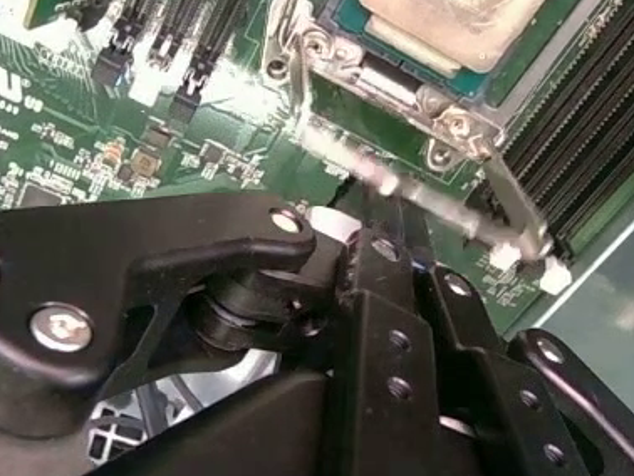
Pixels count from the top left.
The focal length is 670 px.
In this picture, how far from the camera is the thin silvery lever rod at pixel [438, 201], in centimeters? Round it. Its depth is about 21 centimeters.
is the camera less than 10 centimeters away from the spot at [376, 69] Nope.
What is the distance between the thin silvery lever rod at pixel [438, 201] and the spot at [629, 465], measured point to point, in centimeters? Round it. roughly 12 centimeters
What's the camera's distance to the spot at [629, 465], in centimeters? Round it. 10 centimeters or so.
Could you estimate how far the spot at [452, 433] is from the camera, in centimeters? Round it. 9 centimeters.
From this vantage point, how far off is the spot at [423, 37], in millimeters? Roughly 172 millimeters.
